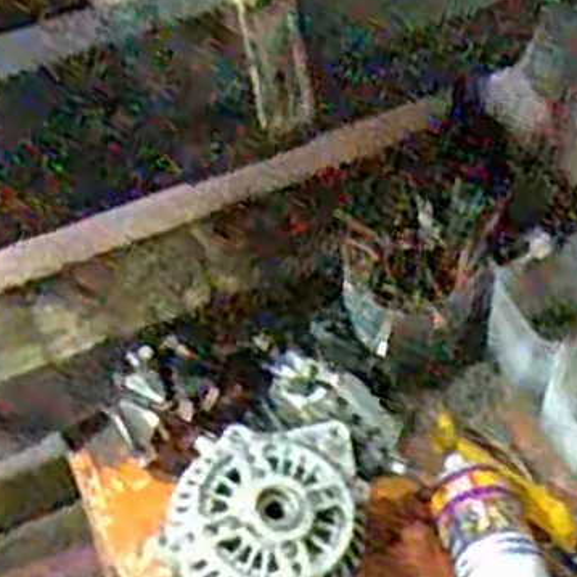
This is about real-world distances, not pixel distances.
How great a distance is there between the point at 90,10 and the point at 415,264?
325 millimetres

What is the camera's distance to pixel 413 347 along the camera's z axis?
3.283 feet

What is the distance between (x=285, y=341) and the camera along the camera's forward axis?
97.9 centimetres

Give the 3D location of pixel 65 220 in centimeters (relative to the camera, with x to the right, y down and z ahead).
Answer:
(-18.1, -5.4, 99.8)

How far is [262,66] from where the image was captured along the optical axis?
79.9 centimetres

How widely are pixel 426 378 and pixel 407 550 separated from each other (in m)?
0.14

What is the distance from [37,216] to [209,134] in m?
0.16

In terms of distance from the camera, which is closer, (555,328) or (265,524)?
(265,524)

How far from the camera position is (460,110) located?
3.170 ft

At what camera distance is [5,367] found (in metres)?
0.98

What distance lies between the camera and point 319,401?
901 mm

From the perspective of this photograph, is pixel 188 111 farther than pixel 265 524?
Yes

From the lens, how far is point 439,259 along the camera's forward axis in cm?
99.7

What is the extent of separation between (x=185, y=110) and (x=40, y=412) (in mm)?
274

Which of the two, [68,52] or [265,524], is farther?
[68,52]

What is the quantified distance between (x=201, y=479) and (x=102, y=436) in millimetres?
193

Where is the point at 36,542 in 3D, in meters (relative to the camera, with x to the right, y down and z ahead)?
(-0.293, 0.296, 1.410)

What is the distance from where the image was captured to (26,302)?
1.02 metres

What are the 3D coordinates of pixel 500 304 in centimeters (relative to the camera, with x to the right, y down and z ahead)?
(18.2, 1.4, 102.3)

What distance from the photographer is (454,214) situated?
3.256 feet

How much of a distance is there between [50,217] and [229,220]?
147 mm
